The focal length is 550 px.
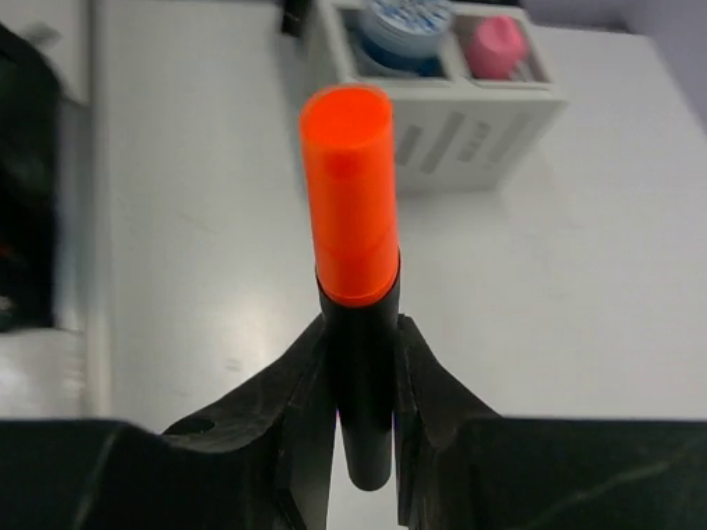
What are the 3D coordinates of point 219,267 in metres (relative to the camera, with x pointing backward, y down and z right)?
(-0.434, 0.001, -0.104)

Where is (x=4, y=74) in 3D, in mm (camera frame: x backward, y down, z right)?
(-306, -104, -190)

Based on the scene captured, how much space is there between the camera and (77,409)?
362mm

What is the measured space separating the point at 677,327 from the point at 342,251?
1.712 feet

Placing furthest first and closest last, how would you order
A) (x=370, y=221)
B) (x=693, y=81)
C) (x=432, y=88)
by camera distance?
(x=693, y=81) → (x=432, y=88) → (x=370, y=221)

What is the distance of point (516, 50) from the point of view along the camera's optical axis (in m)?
0.406

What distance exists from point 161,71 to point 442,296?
0.329m

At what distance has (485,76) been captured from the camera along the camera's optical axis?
0.421 metres

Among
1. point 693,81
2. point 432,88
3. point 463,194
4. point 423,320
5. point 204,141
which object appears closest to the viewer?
point 432,88

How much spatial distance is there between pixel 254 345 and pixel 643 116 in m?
0.550

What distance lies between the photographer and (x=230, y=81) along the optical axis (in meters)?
0.524

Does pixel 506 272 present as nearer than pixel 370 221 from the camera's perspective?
No

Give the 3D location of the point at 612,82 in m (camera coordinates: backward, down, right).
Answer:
(-0.667, -0.231, 0.328)

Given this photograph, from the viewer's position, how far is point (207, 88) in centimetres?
51.4

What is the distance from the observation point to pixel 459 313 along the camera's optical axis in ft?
1.519

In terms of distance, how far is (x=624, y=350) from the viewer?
1.582 feet

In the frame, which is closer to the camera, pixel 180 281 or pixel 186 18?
pixel 180 281

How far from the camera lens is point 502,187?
0.540 metres

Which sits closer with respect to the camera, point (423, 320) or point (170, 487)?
point (170, 487)

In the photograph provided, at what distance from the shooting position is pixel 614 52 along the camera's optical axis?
2.297 feet

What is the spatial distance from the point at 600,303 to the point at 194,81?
43.2 cm

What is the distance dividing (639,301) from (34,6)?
24.55 inches

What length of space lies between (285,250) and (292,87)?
0.600 ft
